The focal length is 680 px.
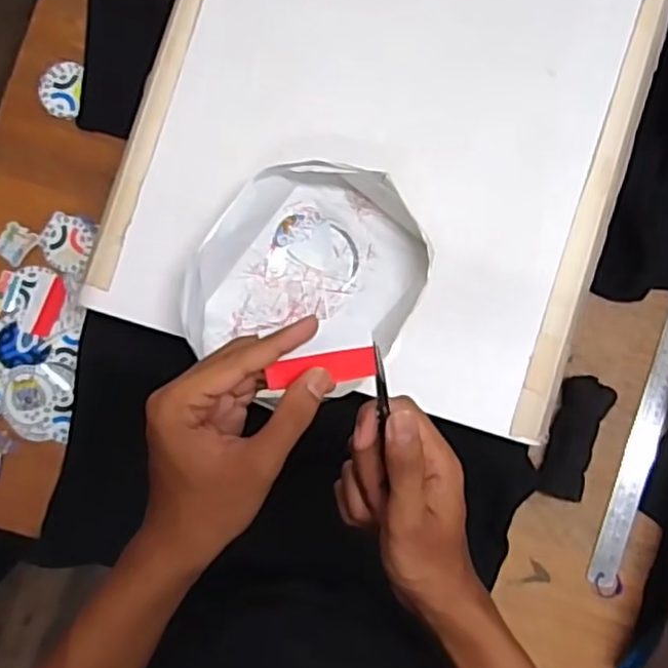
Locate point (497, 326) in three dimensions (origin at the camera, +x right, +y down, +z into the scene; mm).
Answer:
(136, -5, 557)

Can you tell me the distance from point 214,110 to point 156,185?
7.9 cm

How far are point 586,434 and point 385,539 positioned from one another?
37.7cm

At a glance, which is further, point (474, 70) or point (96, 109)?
point (96, 109)

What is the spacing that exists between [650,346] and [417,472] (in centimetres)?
45.4

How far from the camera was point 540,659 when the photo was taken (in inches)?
26.63

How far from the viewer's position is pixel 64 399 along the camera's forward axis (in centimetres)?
71.0

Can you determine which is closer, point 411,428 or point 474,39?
point 411,428

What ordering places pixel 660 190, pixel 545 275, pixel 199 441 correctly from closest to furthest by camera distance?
pixel 199 441 → pixel 545 275 → pixel 660 190

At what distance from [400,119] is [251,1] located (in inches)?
6.31

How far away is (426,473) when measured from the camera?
0.393 meters

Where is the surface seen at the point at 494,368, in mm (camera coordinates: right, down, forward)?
(133, 30, 553)

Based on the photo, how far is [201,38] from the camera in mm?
583

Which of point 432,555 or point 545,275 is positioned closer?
point 432,555

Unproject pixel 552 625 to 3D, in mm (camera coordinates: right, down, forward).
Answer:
(226, 300, 680)

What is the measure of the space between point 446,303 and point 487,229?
7.0cm

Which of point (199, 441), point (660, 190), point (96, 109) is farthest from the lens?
point (96, 109)

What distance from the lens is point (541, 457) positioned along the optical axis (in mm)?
704

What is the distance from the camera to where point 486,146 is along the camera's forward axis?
56.4 centimetres

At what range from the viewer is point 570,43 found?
57.4 centimetres

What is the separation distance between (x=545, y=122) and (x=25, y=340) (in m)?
0.546

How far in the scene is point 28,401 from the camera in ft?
2.299

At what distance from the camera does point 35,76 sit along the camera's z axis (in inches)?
29.64
